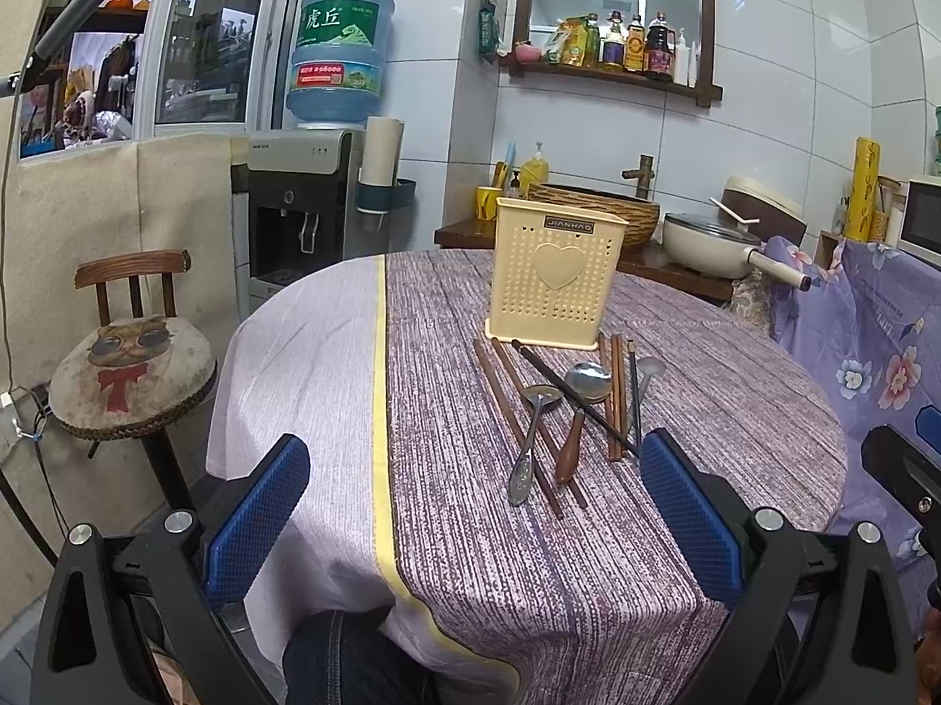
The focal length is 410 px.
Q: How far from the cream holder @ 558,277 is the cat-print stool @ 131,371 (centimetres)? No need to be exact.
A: 62 centimetres or so.
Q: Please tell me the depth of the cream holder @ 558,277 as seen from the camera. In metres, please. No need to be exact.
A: I'd say 0.44 metres.
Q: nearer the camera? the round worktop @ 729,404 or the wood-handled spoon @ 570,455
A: The wood-handled spoon, I think.
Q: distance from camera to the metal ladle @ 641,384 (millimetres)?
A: Estimated at 398 millimetres.
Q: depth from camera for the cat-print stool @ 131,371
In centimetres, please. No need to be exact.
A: That's 46 centimetres.
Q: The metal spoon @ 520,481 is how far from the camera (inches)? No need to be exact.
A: Around 10 inches.
